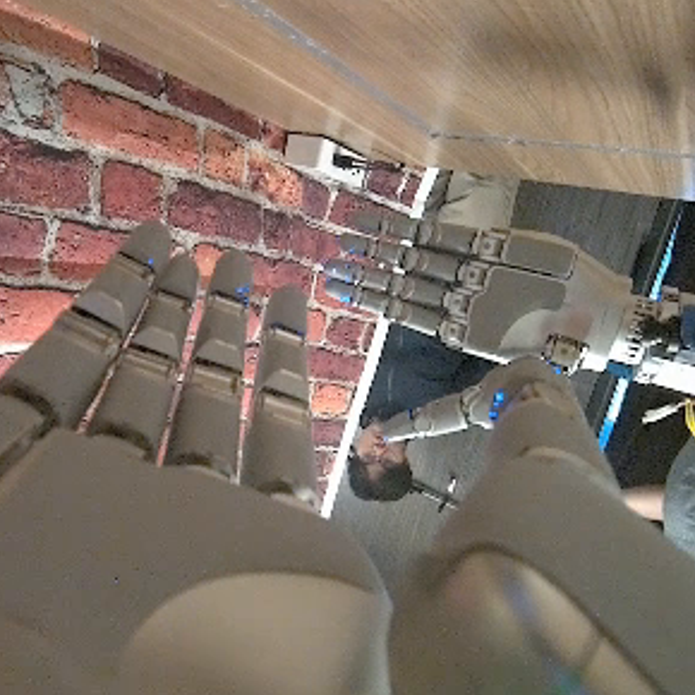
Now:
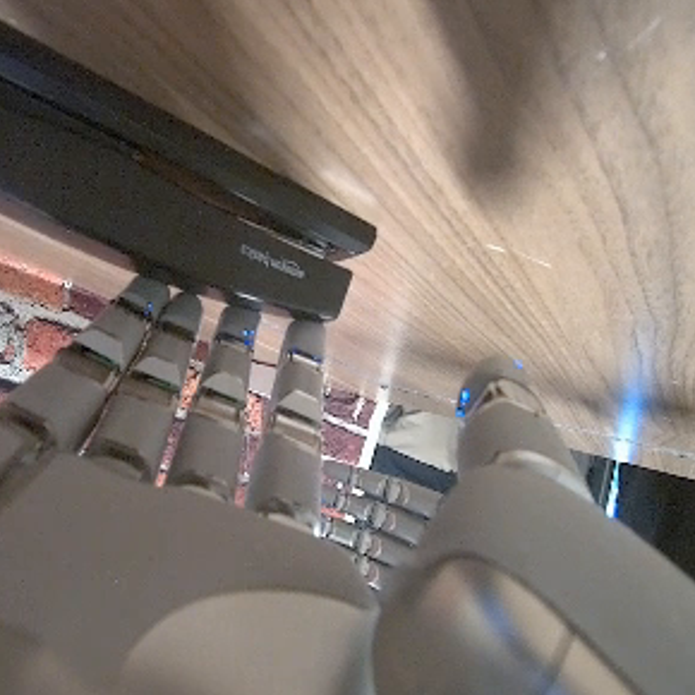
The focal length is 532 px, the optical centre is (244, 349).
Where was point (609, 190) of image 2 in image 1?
out of view
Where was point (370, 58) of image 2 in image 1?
out of view
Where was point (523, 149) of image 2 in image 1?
out of view
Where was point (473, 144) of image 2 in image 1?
out of view
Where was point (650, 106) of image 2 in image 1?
out of view
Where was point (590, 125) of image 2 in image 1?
out of view
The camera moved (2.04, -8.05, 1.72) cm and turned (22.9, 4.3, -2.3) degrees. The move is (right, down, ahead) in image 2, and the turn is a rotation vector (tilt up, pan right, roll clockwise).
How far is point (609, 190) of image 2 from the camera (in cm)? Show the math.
Same point in image 1: out of view, so can't triangulate
Depth by eye ≈ 9.2 cm
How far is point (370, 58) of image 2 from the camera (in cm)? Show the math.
Same point in image 1: out of view, so can't triangulate
Depth by eye ≈ 8.0 cm
